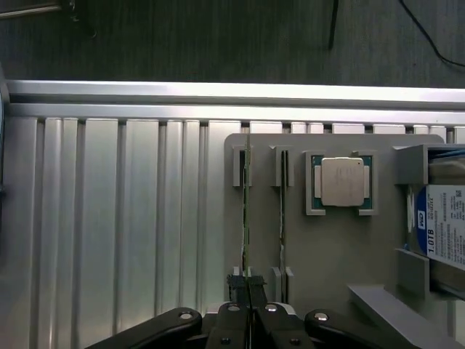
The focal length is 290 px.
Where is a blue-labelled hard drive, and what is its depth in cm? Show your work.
Location: (445, 229)
Edges: (436, 150), (436, 286)
Apparent size = 286 - 150 = 136 px
Real size ≈ 10.9 cm
Depth = focal length · real size / apparent size = 290 · 10.9 / 136 = 23.2 cm
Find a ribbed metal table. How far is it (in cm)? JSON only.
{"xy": [109, 219], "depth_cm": 27.3}
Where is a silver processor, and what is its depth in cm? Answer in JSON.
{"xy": [342, 181], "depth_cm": 25.2}
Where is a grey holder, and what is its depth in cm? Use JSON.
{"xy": [342, 254], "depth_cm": 26.4}
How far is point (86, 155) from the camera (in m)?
0.275
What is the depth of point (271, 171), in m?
0.267
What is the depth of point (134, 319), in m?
0.271
